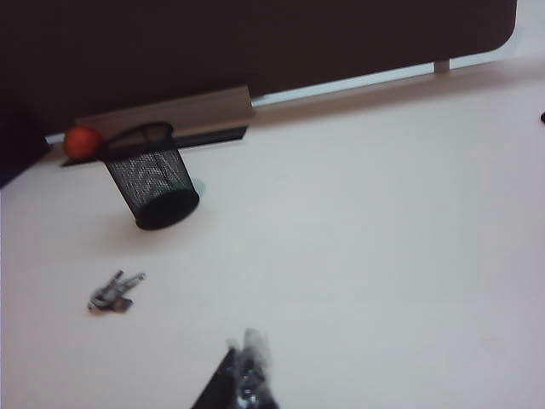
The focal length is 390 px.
the point at (527, 118) depth (from camera) - 462 millimetres.
proximity winner the point at (376, 396) vs the point at (464, 85) - The point at (376, 396).
farther of the point at (317, 304) and the point at (129, 262) - The point at (129, 262).
the point at (463, 334) or the point at (267, 253) in front - The point at (463, 334).
